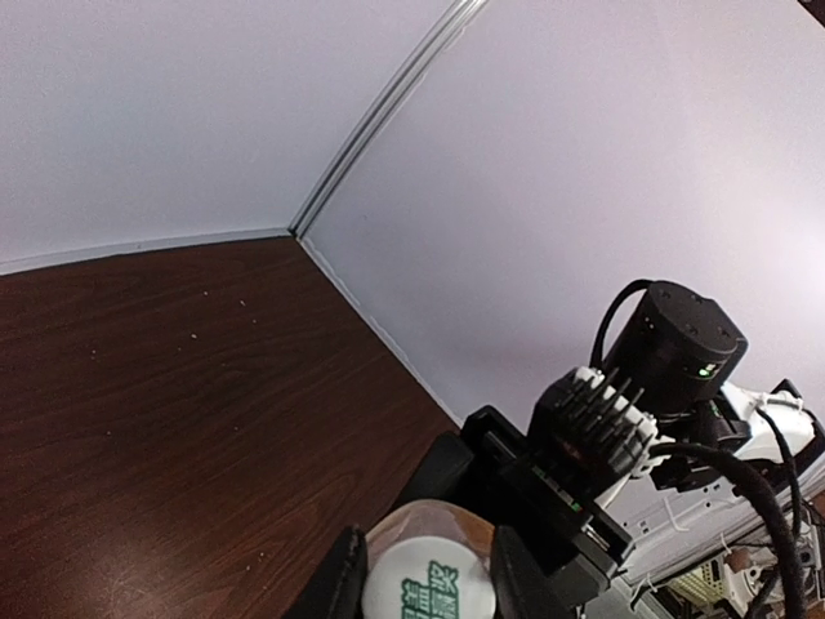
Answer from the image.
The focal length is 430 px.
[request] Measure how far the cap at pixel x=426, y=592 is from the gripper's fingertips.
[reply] around 0.9 inches
